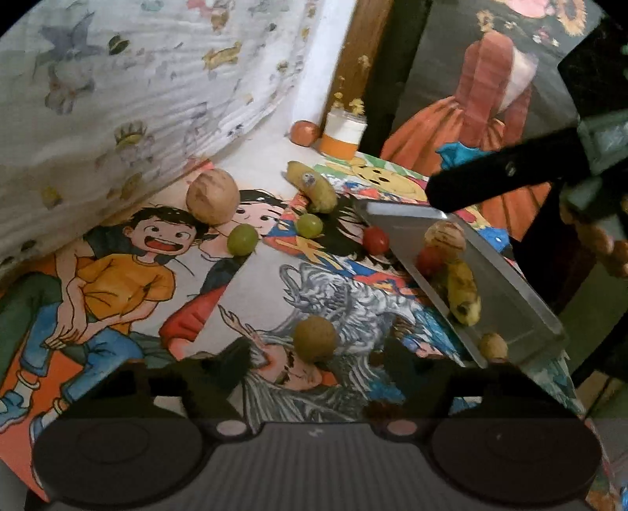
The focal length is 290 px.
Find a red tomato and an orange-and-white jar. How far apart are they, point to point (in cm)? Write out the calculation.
Red tomato: pixel (375, 240), depth ≈ 28.9 cm
Orange-and-white jar: pixel (343, 135), depth ≈ 54.6 cm
Gap in the image plane ≈ 24.6 cm
Depth gap = 54.6 - 28.9 = 25.7 cm
Total distance = sqrt(gap in the image plane^2 + depth gap^2) = sqrt(24.6^2 + 25.7^2) = 35.6 cm
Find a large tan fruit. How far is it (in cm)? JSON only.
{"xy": [212, 195], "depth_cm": 23.5}
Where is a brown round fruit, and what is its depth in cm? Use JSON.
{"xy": [315, 338], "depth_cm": 16.3}
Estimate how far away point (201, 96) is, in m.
0.236
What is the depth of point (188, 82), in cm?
20.6
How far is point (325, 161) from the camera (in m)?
0.547
